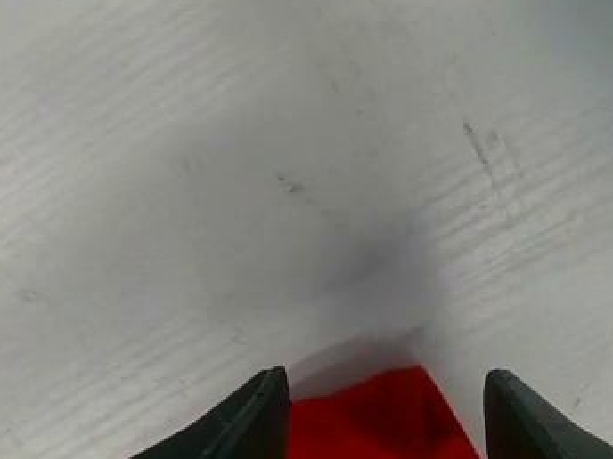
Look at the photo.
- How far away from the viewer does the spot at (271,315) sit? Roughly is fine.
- 17 centimetres
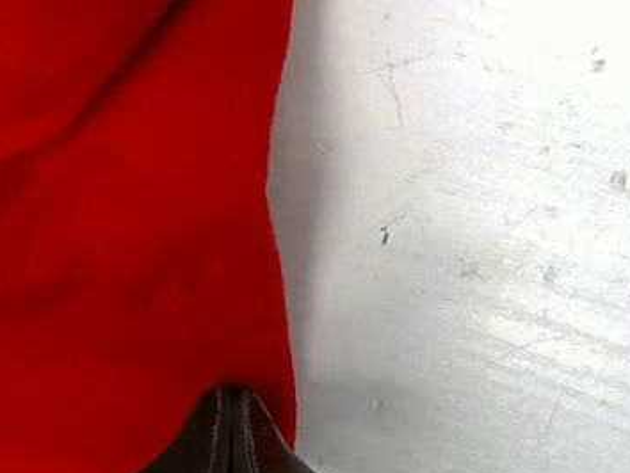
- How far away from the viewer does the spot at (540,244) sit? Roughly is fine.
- 13 centimetres
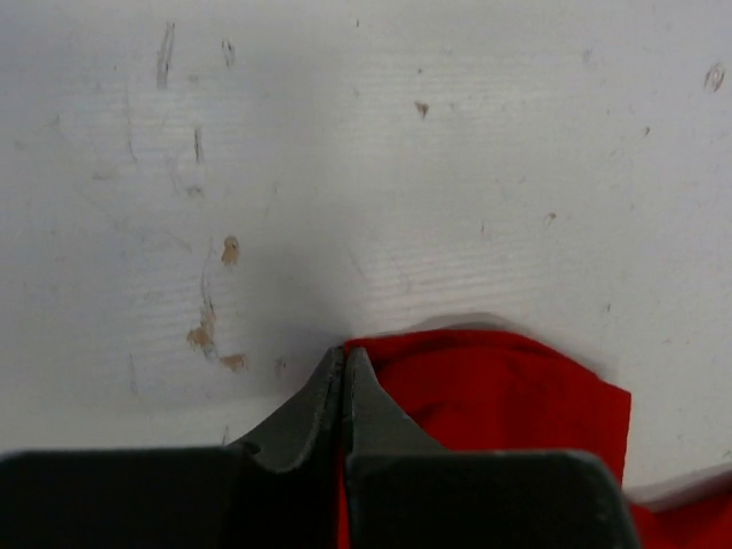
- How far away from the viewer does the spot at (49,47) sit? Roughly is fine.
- 11 centimetres
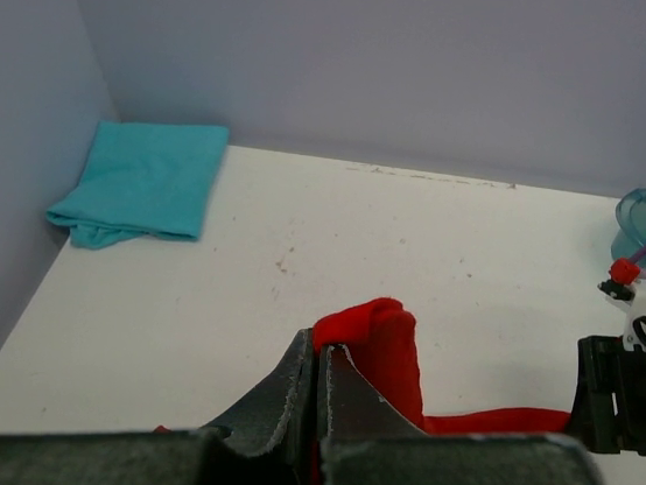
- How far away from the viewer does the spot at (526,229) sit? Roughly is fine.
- 70 centimetres
